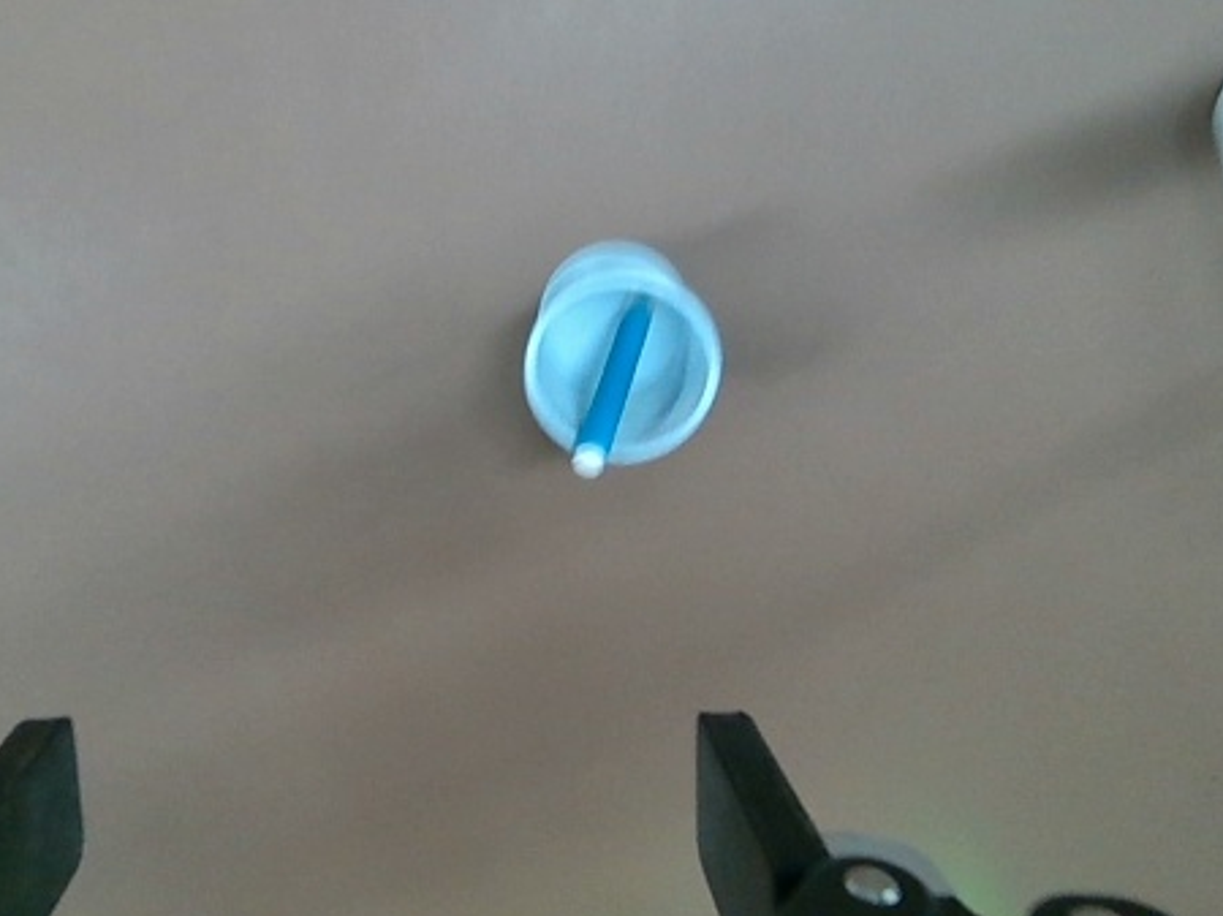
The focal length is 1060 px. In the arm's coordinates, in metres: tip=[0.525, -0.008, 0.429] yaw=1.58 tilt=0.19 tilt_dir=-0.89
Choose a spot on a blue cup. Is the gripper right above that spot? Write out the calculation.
Blue cup: pixel (618, 316)
Going straight down, the gripper lands at: (545, 276)
Gap right in the picture ≈ 0.041 m
Gap up in the picture ≈ -0.018 m
Picture right, in the arm's axes = (cos(yaw), sin(yaw)) = (cos(1.58), sin(1.58)) = (-0.009, 1.000)
Picture up, in the arm's axes = (-sin(yaw), cos(yaw)) = (-1.000, -0.009)
Move = gap right · picture right + gap up · picture up = 0.041 · (-0.009, 1.000) + (-0.018) · (-1.000, -0.009) = (0.018, 0.041) m
Target = tip + move = (0.525, -0.008) + (0.018, 0.041) = (0.543, 0.033) m
Distance to move = √(0.018² + 0.041²) = 0.045 m
Lined up (within 0.02 m)? 0.045 ≥ 0.02, so no
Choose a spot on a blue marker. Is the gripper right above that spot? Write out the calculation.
Blue marker: pixel (599, 428)
Going straight down, the gripper lands at: (545, 276)
Gap right in the picture ≈ 0.031 m
Gap up in the picture ≈ -0.055 m
Picture right, in the arm's axes = (cos(yaw), sin(yaw)) = (cos(1.58), sin(1.58)) = (-0.009, 1.000)
Picture up, in the arm's axes = (-sin(yaw), cos(yaw)) = (-1.000, -0.009)
Move = gap right · picture right + gap up · picture up = 0.031 · (-0.009, 1.000) + (-0.055) · (-1.000, -0.009) = (0.055, 0.031) m
Target = tip + move = (0.525, -0.008) + (0.055, 0.031) = (0.580, 0.023) m
Distance to move = √(0.055² + 0.031²) = 0.063 m
Lined up (within 0.02 m)? 0.063 ≥ 0.02, so no
